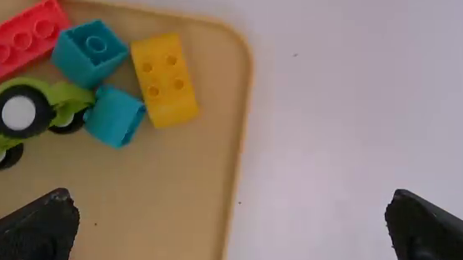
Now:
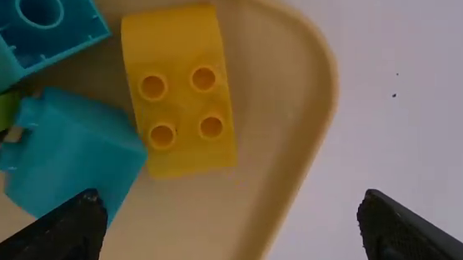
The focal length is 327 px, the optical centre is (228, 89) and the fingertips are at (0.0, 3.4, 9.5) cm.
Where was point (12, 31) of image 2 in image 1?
[87, 53]
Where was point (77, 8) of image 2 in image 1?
[112, 42]
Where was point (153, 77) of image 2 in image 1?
[147, 63]
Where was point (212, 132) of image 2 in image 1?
[179, 87]
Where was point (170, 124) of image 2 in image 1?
[156, 85]
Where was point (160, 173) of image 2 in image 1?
[157, 114]
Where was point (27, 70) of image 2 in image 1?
[96, 67]
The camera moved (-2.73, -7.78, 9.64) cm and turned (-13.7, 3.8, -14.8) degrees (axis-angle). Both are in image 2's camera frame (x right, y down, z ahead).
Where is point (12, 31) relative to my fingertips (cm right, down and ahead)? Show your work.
In image 1: (87, 53)
Lens distortion: small
Without the rotation = (87, 53) rotated by (13.7, -3.8, 14.8) degrees = (75, -74)
Disparity in y = -74 - 31 = -105 px
Pixels from centre = -74 - 89 = -163 px
Depth = (focal length * move down - pixels from centre * move ahead) / disparity = (327 * (-7.78) - (-163) * 9.64) / (-105) = (-2544.06 - (-1571.32)) / (-105) = -972.74 / (-105) = 9.3 cm
Right of the camera = (x - centre x) * depth / focal length = (12 - 228) * 9.3 / 327 = -6.1 cm
Down from the camera = (y - centre y) * depth / focal length = (31 - 89) * 9.3 / 327 = -1.6 cm
From the fingertips = (right, down, depth) - fingertips = (-6.1, -1.6, 9.3) - (0.0, 3.4, 9.5) = (-6.1, -5.0, -0.2) cm
Would the fingertips close on that exact spot? no
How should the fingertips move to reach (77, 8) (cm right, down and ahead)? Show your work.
In image 1: (112, 42)
Lens distortion: small
Without the rotation = (112, 42) rotated by (13.7, -3.8, 14.8) degrees = (105, -79)
Disparity in y = -79 - 8 = -87 px
Pixels from centre = -79 - 89 = -168 px
Depth = (focal length * move down - pixels from centre * move ahead) / disparity = (327 * (-7.78) - (-168) * 9.64) / (-87) = (-2544.06 - (-1619.52)) / (-87) = -924.54 / (-87) = 10.6 cm
Right of the camera = (x - centre x) * depth / focal length = (77 - 228) * 10.6 / 327 = -4.9 cm
Down from the camera = (y - centre y) * depth / focal length = (8 - 89) * 10.6 / 327 = -2.6 cm
From the fingertips = (right, down, depth) - fingertips = (-4.9, -2.6, 10.6) - (0.0, 3.4, 9.5) = (-4.9, -6.0, 1.1) cm
Would the fingertips close on that exact spot? no
